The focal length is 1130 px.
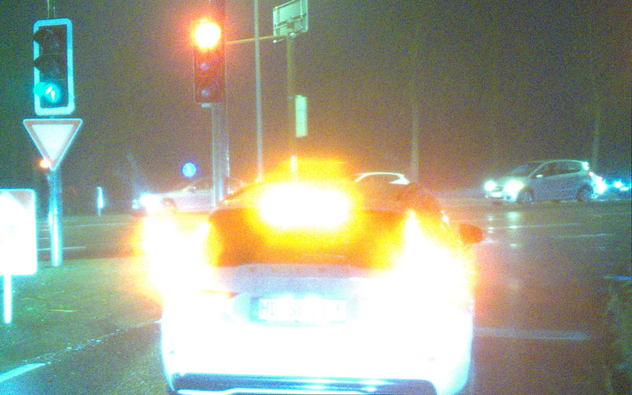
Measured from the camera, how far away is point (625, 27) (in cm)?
5581

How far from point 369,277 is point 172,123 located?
2150 inches

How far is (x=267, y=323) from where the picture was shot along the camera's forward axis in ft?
19.5

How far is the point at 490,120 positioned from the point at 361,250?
60.2 m

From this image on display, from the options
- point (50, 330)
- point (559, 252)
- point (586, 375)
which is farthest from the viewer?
point (559, 252)

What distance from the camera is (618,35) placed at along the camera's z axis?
5710 cm

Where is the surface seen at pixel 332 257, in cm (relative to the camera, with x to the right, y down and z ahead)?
(10, 35, 628)

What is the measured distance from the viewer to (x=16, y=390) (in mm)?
7902

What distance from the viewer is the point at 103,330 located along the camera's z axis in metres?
10.2

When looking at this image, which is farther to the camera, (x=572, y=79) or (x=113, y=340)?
(x=572, y=79)

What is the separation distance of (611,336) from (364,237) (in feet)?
17.9

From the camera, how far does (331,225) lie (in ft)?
19.7

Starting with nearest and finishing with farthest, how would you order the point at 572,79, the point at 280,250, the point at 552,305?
the point at 280,250
the point at 552,305
the point at 572,79

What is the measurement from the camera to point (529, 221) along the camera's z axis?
94.3 feet

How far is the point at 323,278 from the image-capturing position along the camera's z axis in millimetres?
5956

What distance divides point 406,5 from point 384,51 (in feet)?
9.40

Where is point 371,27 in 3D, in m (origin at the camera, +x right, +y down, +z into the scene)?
(2.71, -7.72, 52.84)

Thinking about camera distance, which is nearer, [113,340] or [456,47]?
[113,340]

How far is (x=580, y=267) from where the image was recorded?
16908 mm

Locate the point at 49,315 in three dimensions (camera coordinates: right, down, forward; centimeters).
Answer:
(-256, 117, 1092)

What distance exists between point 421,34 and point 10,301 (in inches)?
1592

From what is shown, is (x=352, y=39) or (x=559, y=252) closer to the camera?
(x=559, y=252)

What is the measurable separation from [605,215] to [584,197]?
815cm
